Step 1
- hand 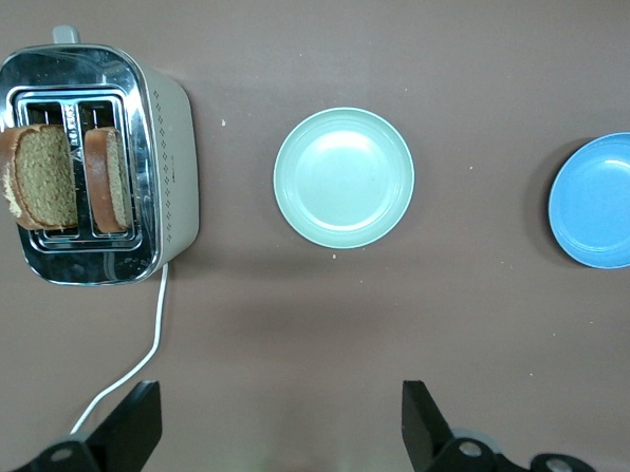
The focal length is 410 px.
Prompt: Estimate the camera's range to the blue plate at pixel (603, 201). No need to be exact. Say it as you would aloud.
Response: sixty-one centimetres

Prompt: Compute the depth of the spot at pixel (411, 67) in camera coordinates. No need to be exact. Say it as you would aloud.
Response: fifty-eight centimetres

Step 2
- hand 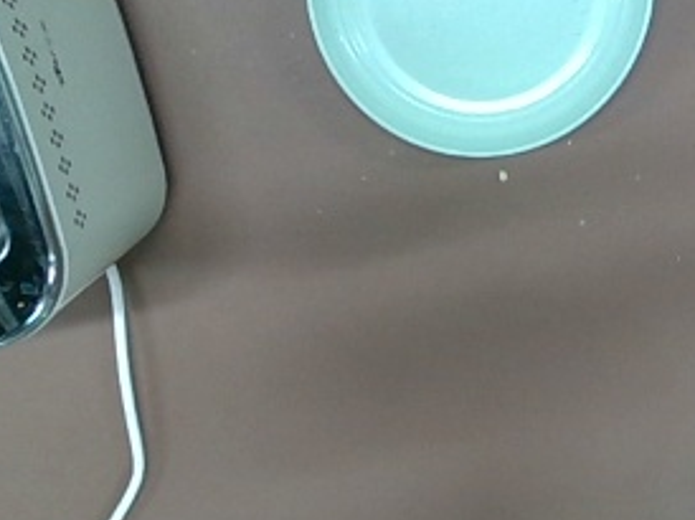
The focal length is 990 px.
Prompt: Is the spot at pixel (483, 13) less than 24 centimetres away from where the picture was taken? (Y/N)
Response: N

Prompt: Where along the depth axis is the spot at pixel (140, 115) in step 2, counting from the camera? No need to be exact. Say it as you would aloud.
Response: fifty-nine centimetres

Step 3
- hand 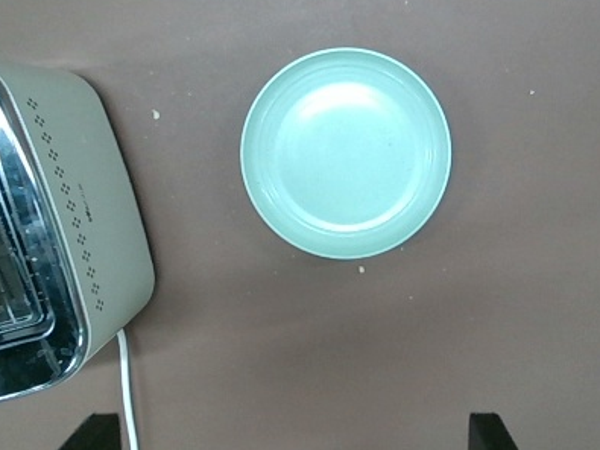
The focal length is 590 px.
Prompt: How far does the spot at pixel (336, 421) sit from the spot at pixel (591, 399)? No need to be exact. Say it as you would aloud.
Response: twenty-seven centimetres

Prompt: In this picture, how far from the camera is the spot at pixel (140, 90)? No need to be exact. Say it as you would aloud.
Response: fifty-eight centimetres

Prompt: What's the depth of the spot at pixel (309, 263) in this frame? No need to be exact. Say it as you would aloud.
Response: sixty centimetres

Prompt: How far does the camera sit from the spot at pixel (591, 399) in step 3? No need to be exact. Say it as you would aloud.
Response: sixty-one centimetres

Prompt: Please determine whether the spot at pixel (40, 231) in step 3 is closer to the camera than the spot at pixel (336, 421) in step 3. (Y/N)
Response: Y

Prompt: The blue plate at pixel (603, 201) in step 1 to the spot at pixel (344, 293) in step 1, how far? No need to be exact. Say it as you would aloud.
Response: forty-one centimetres

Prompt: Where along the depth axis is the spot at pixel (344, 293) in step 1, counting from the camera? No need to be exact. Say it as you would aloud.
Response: sixty-four centimetres

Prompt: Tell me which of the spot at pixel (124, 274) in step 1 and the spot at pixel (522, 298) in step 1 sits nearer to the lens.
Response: the spot at pixel (124, 274) in step 1

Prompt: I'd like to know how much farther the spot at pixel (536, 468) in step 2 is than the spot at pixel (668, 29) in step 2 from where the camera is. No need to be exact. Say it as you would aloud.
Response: ten centimetres

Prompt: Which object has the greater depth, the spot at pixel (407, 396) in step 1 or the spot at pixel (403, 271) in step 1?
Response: the spot at pixel (403, 271) in step 1

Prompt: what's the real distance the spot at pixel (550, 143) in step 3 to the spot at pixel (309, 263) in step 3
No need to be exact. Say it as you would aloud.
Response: twenty-seven centimetres

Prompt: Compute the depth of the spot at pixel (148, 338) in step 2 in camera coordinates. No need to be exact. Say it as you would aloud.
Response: sixty-seven centimetres

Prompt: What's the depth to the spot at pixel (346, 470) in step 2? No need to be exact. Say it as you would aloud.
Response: sixty-eight centimetres

